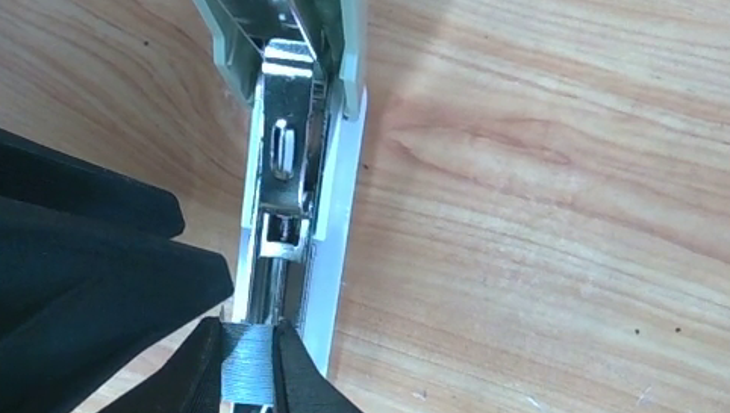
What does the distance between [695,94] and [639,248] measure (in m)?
0.041

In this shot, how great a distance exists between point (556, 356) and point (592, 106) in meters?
0.070

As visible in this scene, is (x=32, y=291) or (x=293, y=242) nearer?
(x=32, y=291)

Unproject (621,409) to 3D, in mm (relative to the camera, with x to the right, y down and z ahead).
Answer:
(73, 58, 194)

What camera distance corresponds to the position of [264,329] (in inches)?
5.74

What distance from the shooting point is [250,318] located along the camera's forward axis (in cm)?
16.1

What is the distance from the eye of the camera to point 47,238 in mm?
120

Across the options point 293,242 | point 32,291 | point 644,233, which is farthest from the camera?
point 644,233

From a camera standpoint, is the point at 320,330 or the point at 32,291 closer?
the point at 32,291

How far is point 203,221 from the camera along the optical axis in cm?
19.1

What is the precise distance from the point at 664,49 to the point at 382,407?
0.124 meters

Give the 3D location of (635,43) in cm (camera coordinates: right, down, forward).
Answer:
(6.6, -4.0, 17.5)

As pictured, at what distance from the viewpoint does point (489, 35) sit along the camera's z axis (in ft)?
0.579

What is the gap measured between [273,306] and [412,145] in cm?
5.8

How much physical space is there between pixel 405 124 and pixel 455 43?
0.080 feet

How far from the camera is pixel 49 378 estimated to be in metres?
0.135

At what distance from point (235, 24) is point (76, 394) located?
8.7 centimetres

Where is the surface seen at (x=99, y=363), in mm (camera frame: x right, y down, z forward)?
(-61, 36, 141)

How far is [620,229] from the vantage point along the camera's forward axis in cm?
18.4

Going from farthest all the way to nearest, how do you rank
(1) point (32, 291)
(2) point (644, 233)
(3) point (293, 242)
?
(2) point (644, 233) → (3) point (293, 242) → (1) point (32, 291)

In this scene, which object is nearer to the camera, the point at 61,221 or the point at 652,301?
the point at 61,221

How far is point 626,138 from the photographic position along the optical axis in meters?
0.180

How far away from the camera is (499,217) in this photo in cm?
18.5
